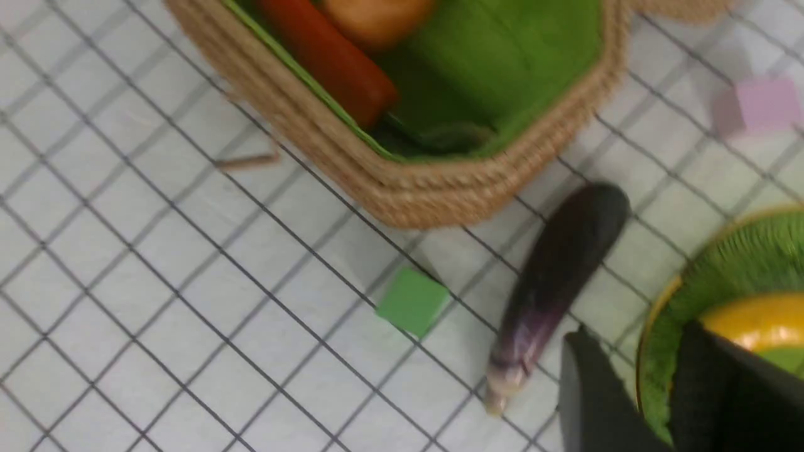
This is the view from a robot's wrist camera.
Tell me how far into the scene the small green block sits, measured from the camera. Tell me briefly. The depth is 0.341 m.
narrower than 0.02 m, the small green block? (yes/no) No
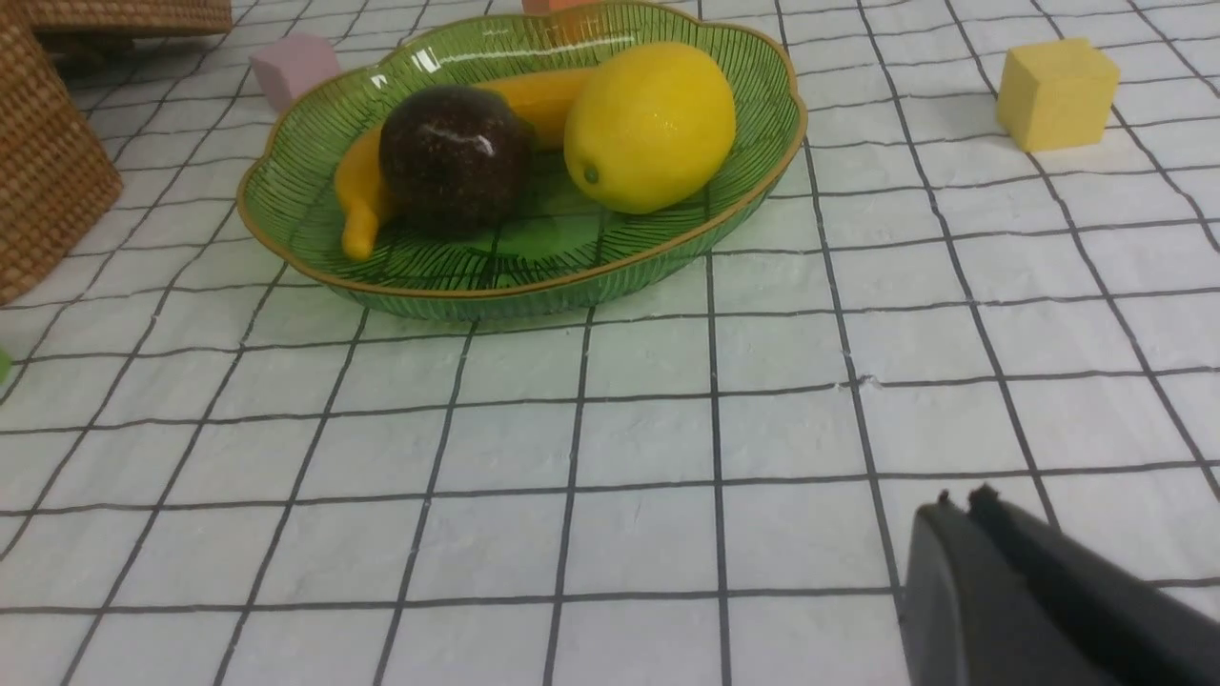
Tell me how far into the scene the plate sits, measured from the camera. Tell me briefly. The depth is 0.367 m.
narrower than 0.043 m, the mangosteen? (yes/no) No
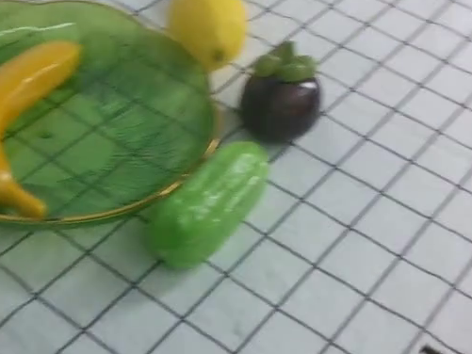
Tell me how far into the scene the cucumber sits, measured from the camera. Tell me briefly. The depth is 0.533 m.
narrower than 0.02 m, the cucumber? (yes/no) No
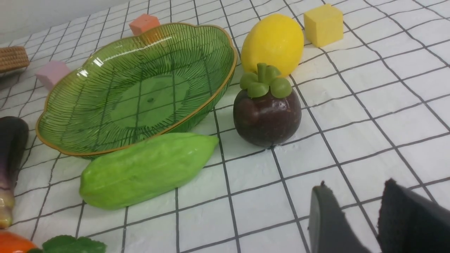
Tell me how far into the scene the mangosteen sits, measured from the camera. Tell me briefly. The depth is 0.264 m.
